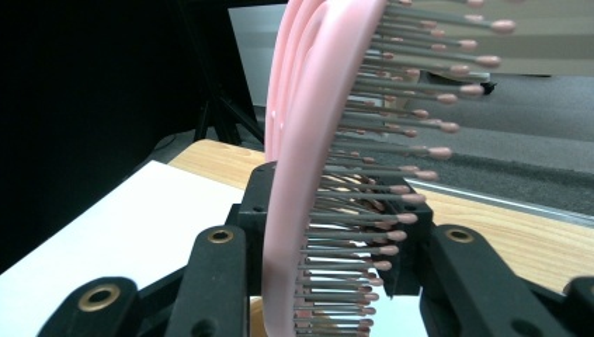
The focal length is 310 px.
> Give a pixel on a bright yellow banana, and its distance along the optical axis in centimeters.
I'd need a view that shows the bright yellow banana, and this one doesn't.
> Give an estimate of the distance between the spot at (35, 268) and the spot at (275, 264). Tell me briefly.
The distance of the spot at (35, 268) from the spot at (275, 264) is about 41.8 cm.
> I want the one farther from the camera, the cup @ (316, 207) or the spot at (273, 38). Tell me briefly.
No cup in view, so I can't say.
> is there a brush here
Yes.
